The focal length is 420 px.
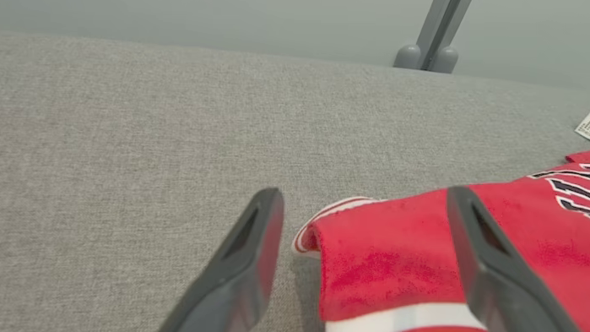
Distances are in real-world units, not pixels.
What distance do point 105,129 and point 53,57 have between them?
9.7 centimetres

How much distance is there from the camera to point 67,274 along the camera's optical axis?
19.4cm

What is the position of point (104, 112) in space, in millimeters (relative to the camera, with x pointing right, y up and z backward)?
(-111, 32, -269)

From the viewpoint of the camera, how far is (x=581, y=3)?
1.982ft

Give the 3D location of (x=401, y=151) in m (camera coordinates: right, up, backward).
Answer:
(0.071, 0.009, -0.272)

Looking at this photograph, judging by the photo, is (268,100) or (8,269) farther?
(268,100)

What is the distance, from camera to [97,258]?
201mm

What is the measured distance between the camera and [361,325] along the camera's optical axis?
12.8 cm

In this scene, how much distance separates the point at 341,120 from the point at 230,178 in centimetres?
9.1

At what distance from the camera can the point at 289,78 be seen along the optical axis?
1.084 ft

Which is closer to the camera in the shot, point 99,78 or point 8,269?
point 8,269

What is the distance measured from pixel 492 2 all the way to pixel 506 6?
0.028 metres

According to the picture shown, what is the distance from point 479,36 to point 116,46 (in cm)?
55.7

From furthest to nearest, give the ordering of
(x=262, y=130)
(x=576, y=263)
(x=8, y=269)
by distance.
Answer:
(x=262, y=130), (x=8, y=269), (x=576, y=263)

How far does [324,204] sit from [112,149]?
0.119 metres

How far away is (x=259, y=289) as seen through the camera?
0.085m

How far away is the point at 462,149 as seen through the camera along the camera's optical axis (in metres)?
0.282

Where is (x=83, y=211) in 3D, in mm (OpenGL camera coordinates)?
(-98, -21, -217)

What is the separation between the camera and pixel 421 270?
13.7 centimetres

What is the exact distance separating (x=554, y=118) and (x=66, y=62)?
387 millimetres

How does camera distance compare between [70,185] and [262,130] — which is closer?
[70,185]

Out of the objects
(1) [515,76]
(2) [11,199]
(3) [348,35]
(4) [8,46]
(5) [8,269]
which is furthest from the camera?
(1) [515,76]

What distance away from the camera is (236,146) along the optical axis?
0.258 metres
